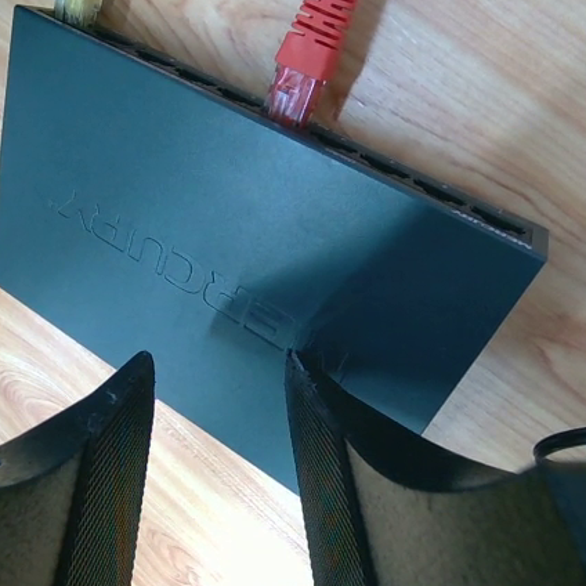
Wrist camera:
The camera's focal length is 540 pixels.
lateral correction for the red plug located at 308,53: right
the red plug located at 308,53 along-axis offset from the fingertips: 44mm
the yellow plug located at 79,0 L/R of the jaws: left
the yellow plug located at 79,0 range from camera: 154mm
